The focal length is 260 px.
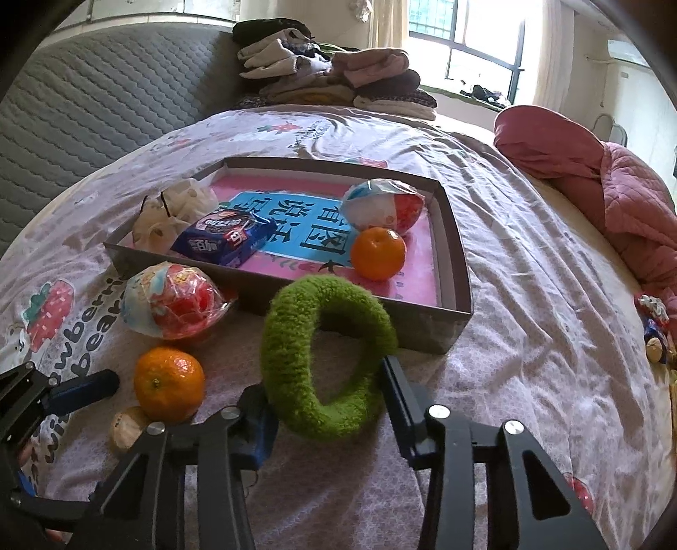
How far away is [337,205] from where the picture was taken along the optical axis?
26.5cm

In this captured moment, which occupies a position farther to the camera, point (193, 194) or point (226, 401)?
point (193, 194)

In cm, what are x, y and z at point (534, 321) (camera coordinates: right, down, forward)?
(16.0, 2.1, 16.4)

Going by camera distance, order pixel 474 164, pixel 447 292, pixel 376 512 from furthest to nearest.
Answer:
pixel 474 164, pixel 447 292, pixel 376 512

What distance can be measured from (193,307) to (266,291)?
0.043 m

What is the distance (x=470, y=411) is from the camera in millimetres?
117

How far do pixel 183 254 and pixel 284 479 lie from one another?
0.564 feet

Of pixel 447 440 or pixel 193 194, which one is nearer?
pixel 447 440

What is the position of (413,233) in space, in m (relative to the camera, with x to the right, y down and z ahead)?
(0.072, -0.059, 0.232)

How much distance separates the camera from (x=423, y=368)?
0.461ft

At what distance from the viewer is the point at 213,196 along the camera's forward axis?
215 millimetres

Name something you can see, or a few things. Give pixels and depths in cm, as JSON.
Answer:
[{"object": "sheet", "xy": [236, 367], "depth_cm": 13.3}, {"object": "box", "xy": [455, 271], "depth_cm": 17.4}]

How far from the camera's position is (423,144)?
48.5cm

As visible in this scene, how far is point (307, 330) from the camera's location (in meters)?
0.089

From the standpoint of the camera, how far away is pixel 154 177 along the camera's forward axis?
33.7cm

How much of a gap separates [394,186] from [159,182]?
338 mm

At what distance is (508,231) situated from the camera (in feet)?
0.816

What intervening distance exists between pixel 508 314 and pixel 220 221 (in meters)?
0.239
